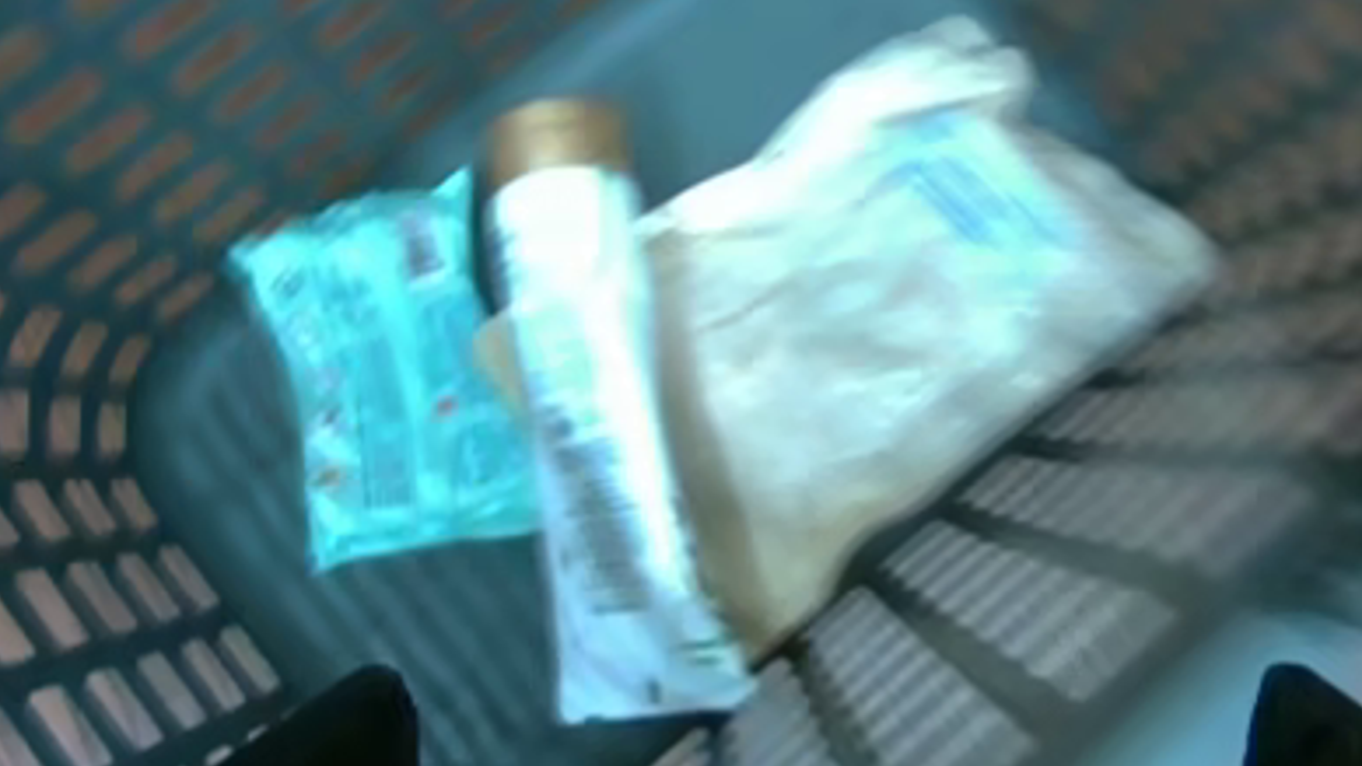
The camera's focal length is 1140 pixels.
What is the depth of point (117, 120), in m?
0.310
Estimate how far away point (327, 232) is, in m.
0.395
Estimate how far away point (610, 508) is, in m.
0.379
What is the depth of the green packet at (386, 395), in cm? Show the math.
Real span ≈ 12.3 cm
Opposite edges: (345, 203), (418, 545)
Span in pixels = √((418 - 345)² + (545 - 203)²) = 350 px
Depth = focal length × real span / span in pixels = 1140 × 12.3 / 350 = 40.1 cm
